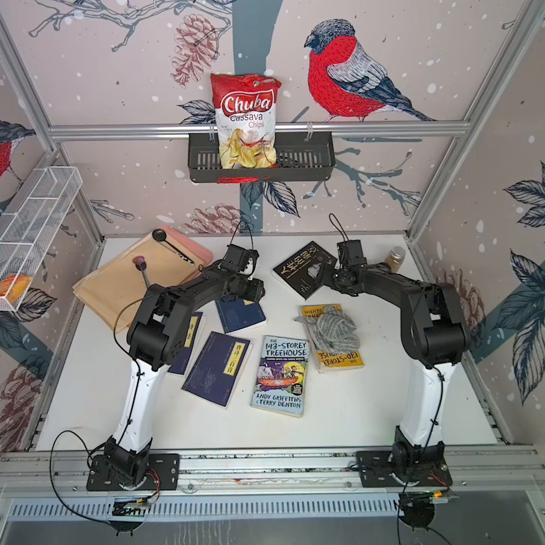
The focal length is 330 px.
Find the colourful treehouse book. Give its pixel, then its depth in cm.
(282, 363), 88.9 cm
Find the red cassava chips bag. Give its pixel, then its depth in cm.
(245, 121), 83.3 cm
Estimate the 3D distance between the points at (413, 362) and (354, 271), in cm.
26.1
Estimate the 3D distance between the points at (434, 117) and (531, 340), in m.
0.644
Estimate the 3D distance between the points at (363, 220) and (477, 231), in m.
0.378
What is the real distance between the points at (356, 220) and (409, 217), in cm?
20.3
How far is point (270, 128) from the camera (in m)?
0.862
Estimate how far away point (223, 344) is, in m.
0.943
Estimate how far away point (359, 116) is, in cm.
96.2
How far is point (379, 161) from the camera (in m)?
1.088
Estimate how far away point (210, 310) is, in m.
1.021
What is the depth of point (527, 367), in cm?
79.4
